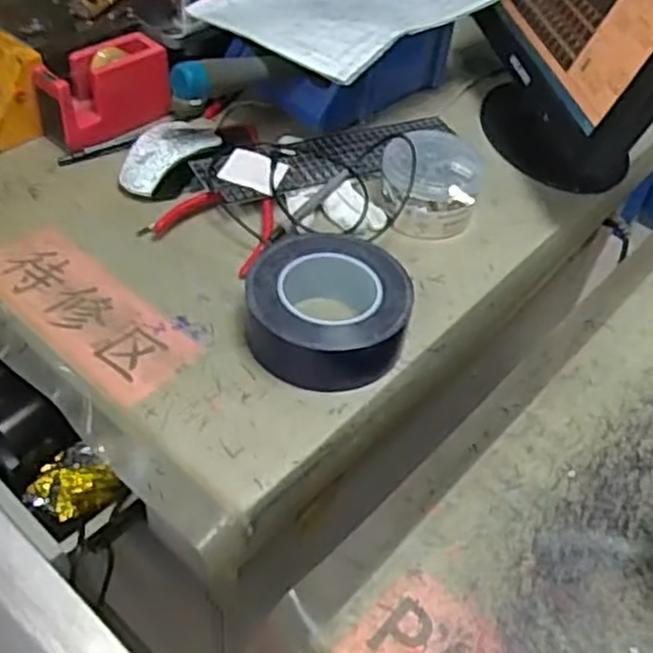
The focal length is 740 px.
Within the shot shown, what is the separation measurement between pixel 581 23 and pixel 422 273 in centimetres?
30.4

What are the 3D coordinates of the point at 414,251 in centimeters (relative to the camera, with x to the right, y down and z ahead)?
(8.4, -7.2, 70.2)

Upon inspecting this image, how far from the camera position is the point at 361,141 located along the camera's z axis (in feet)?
2.606

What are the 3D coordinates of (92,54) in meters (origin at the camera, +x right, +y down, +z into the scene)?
(-0.237, -0.276, 0.751)

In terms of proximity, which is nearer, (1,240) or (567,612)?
(567,612)

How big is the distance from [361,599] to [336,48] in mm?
491

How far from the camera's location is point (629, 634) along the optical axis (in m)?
0.476

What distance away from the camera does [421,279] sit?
674 millimetres

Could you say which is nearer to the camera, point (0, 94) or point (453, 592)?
point (453, 592)

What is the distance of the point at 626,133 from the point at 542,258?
14.1 cm

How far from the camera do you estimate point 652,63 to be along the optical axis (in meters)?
0.637

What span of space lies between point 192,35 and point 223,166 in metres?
0.180

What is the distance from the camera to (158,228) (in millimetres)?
679

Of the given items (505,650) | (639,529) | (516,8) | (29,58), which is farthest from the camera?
(516,8)

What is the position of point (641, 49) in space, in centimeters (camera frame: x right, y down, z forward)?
(27.9, -24.6, 64.1)

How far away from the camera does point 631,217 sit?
70.84 inches

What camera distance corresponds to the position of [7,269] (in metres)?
0.633

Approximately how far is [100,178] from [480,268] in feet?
1.259

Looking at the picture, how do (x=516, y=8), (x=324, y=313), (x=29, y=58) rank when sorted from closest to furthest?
(x=324, y=313) → (x=29, y=58) → (x=516, y=8)

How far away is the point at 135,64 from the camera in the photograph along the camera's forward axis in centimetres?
75.3

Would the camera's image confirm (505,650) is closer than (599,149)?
Yes

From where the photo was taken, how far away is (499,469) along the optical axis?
1.812 ft

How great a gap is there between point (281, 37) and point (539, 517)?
19.50 inches
